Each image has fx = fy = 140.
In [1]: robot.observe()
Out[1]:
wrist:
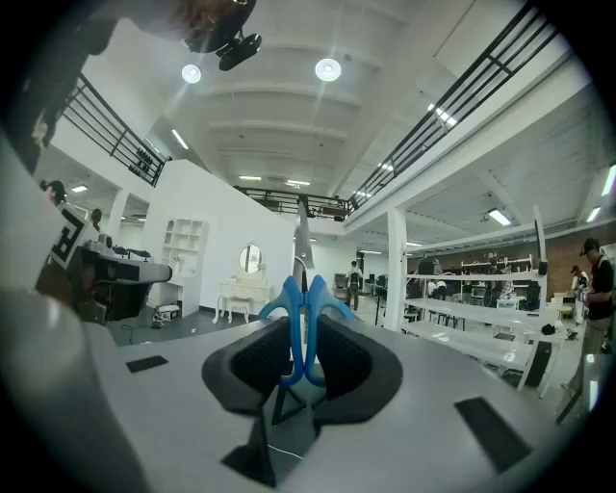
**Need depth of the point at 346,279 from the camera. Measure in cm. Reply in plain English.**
Around 566 cm.

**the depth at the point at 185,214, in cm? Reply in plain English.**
Close to 277 cm.

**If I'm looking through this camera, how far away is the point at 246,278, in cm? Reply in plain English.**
It's 272 cm away.

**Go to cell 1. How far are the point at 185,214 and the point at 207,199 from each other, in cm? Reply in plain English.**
Close to 64 cm.

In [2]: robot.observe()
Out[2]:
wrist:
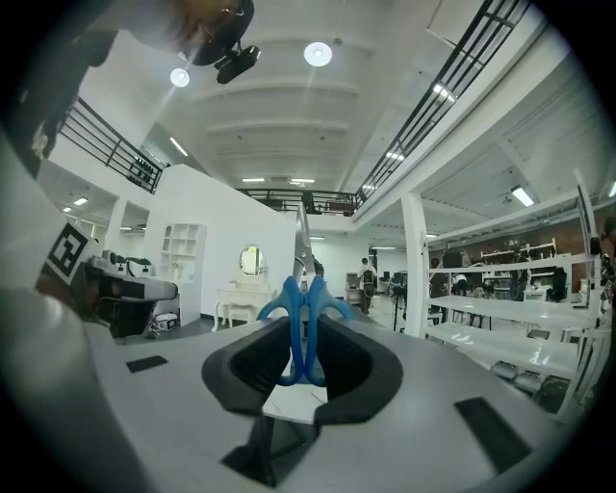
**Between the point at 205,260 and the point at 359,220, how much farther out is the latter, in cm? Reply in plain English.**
Looks like 134 cm.

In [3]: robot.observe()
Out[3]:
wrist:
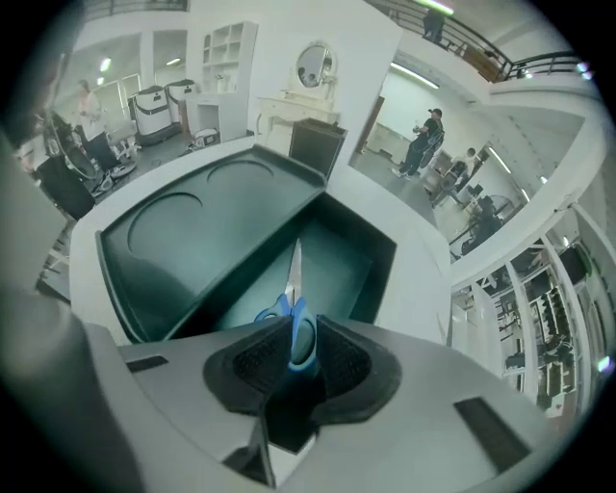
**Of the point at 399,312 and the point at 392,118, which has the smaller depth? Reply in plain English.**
It's the point at 399,312.

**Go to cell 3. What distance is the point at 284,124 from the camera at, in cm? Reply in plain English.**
Somewhere near 160 cm.

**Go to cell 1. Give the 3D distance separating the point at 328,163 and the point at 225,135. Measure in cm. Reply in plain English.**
Roughly 478 cm.

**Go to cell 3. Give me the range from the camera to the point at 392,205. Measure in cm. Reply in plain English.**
Roughly 36 cm from the viewpoint.

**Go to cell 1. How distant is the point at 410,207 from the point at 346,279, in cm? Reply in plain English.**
They're about 373 cm apart.

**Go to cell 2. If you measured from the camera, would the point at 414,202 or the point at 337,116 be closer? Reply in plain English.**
The point at 414,202 is nearer the lens.

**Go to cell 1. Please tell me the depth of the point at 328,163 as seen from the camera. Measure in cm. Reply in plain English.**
Its depth is about 635 cm.

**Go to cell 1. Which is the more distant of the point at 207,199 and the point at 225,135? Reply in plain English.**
Farther: the point at 225,135

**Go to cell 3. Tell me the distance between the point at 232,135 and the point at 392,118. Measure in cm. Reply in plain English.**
My estimate is 374 cm.

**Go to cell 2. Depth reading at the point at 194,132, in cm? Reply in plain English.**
About 411 cm from the camera.

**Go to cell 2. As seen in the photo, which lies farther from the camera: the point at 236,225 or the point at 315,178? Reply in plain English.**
The point at 315,178 is further.

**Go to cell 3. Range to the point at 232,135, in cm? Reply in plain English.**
Depth: 193 cm.

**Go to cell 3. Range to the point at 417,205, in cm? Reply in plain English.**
Maybe 215 cm.

